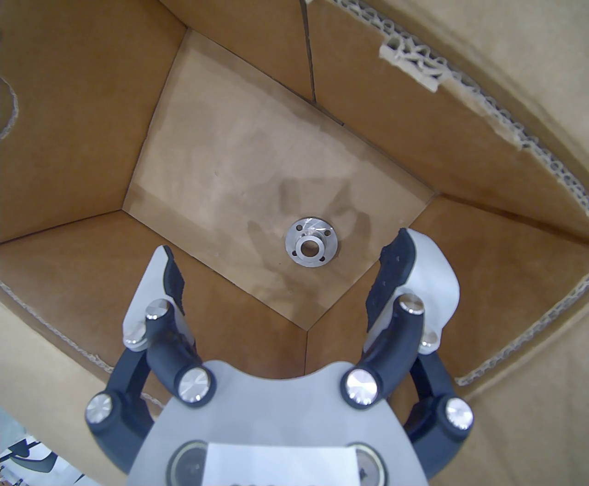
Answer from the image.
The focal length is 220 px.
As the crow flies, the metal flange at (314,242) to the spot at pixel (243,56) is nineteen centimetres.
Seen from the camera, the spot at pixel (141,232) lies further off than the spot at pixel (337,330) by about four centimetres.
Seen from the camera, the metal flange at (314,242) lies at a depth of twenty-four centimetres.
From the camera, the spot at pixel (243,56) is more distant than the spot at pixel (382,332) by eleven centimetres.
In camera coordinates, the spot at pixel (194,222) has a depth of twenty-six centimetres.
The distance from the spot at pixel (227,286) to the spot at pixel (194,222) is nine centimetres.
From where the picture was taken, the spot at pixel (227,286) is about twenty-seven centimetres away.
